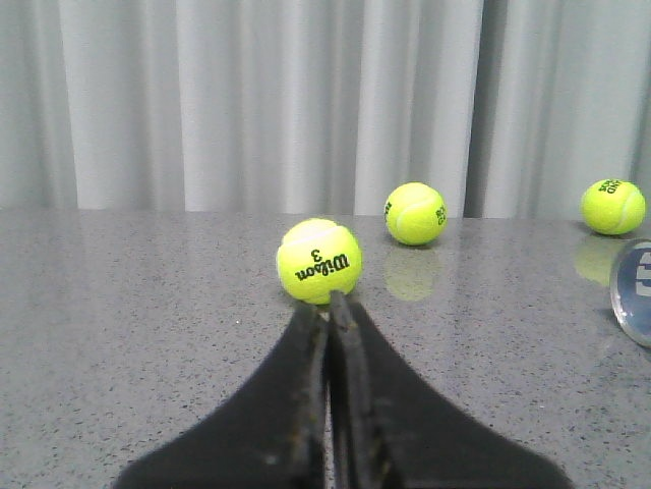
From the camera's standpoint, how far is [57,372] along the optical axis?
30.6 cm

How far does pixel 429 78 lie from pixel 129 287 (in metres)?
0.444

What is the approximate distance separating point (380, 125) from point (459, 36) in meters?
0.142

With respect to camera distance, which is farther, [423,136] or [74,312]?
[423,136]

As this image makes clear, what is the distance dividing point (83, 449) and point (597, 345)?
12.70 inches

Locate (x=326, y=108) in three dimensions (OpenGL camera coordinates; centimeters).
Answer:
(-0.1, 15.0, -66.2)

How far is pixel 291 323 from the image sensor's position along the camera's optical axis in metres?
0.110

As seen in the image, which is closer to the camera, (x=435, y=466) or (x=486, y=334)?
(x=435, y=466)

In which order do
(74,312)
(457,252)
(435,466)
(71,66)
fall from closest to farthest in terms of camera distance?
1. (435,466)
2. (74,312)
3. (457,252)
4. (71,66)

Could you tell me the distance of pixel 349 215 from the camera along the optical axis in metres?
0.678

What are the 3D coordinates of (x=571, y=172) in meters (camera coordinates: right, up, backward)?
(0.330, 0.066, -0.678)

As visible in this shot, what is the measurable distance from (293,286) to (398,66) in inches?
14.77

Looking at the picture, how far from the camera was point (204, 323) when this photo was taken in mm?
369

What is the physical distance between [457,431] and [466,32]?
2.048 ft

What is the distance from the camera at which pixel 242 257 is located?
507 mm

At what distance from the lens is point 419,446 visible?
6.2 cm

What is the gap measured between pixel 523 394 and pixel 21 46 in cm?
70.8

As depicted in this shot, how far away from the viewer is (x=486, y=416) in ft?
0.894

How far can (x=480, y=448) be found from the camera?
0.205 feet

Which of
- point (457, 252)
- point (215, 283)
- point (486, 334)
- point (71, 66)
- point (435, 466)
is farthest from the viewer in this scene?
point (71, 66)

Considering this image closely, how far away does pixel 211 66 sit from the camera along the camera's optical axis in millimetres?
643

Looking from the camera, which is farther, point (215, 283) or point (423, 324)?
point (215, 283)

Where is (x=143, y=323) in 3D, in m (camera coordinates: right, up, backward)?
(-0.134, -0.074, -0.368)
